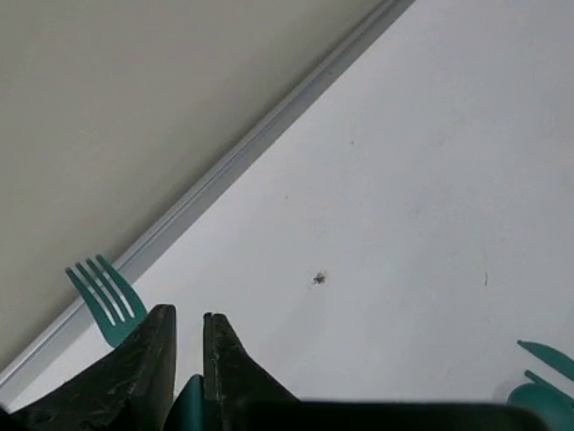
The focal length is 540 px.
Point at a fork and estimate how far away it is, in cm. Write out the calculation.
Location: (117, 308)
Edges: (89, 309), (129, 285)
Size in the image = √((129 - 89)² + (309 - 285)²) = 47 px
Real size ≈ 2.1 cm
Distance = focal length · real size / size in the image = 540 · 2.1 / 47 = 24.1 cm
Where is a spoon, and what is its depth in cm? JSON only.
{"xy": [559, 416], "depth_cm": 34.2}
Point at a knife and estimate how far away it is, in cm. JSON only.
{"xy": [559, 362], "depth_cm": 36.9}
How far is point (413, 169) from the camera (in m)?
0.500
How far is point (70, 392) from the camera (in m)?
0.089
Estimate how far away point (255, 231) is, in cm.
51.3
